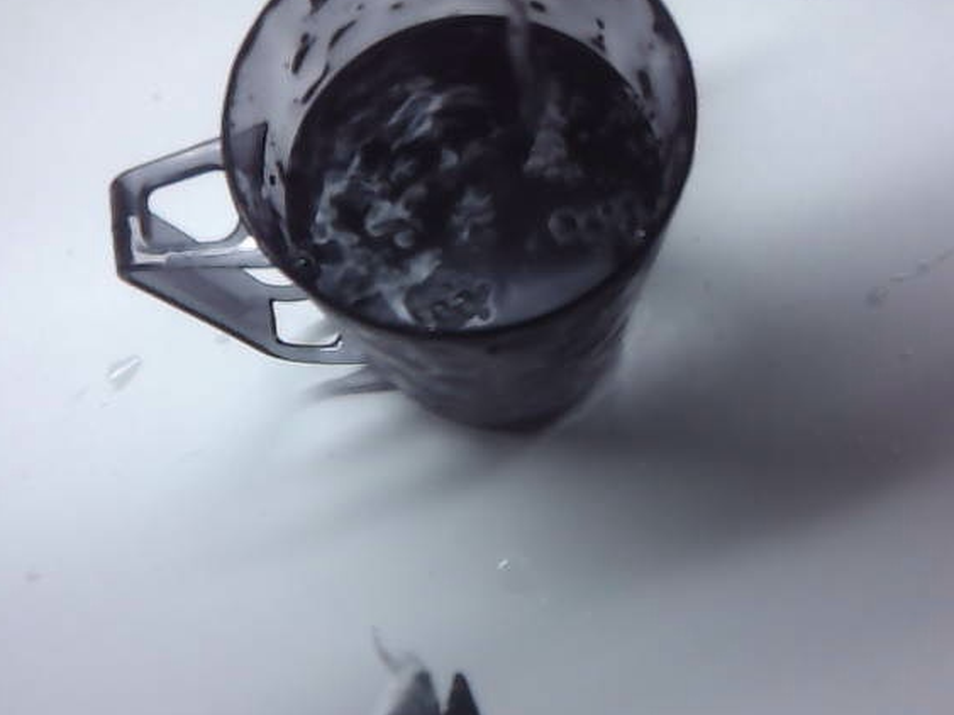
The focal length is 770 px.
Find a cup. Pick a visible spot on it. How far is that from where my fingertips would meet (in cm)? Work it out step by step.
Where the fingertips would meet: at (435, 705), depth ≈ 9.5 cm
Cup: at (509, 376), depth ≈ 14.2 cm
Forward = object depth - fingertip depth = 14.2 - 9.5 = 4.7 cm
Right of the fingertips ≈ 0.9 cm
Down from the fingertips ≈ -4.2 cm
Total distance = √(forward² + right² + down²) = √(4.7² + 0.9² + (-4.2)²) = 6.4 cm
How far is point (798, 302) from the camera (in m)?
0.212
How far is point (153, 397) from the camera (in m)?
0.213
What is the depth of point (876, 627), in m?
0.195
